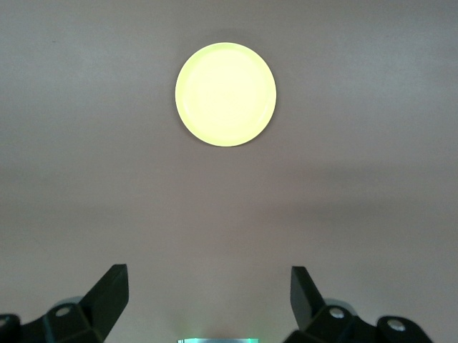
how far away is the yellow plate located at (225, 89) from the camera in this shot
About 51.2cm from the camera.
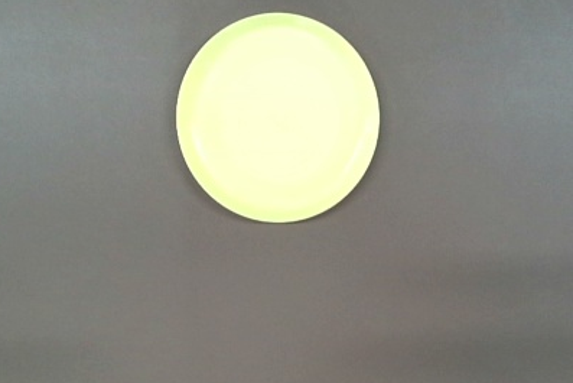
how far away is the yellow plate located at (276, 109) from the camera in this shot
About 51.3cm from the camera.
